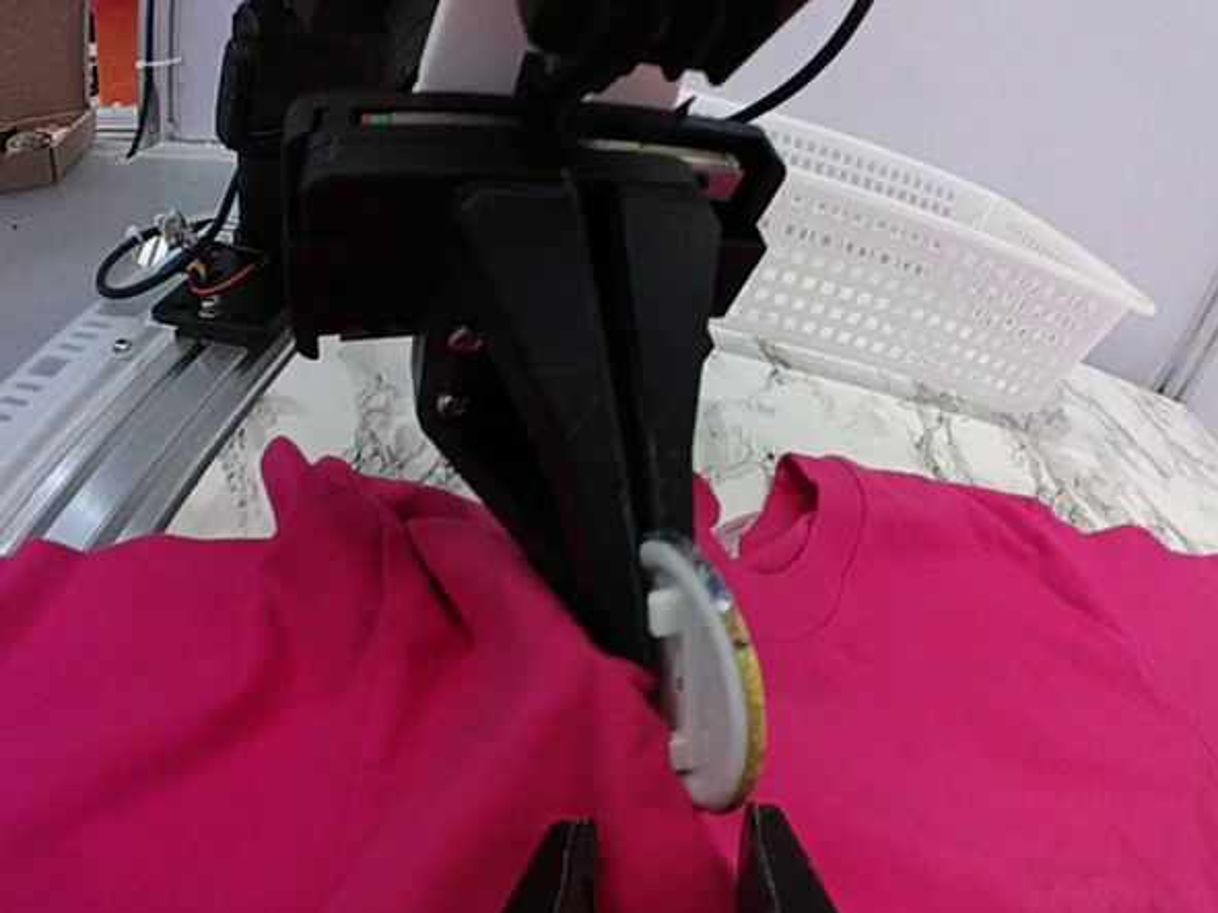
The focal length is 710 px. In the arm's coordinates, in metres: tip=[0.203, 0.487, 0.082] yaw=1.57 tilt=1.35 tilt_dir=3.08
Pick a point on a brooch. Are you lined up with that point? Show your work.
Brooch: at (703, 701)
Going straight down, the gripper lands at: (650, 850)
Error right in the image ≈ 0.002 m
Error up in the image ≈ 0.013 m
Image right, in the arm's axes = (cos(yaw), sin(yaw)) = (cos(1.57), sin(1.57)) = (0.001, 1.000)
Image up, in the arm's axes = (-sin(yaw), cos(yaw)) = (-1.000, 0.001)
Move = error right × image right + error up × image up = 0.002 × (0.001, 1.000) + 0.013 × (-1.000, 0.001) = (-0.013, 0.002) m
Target = tip + move = (0.203, 0.487) + (-0.013, 0.002) = (0.190, 0.489) m
Length of the move = √((-0.013)² + 0.002²) = 0.013 m
Lined up (within 0.02 m)? 0.013 < 0.02, so yes
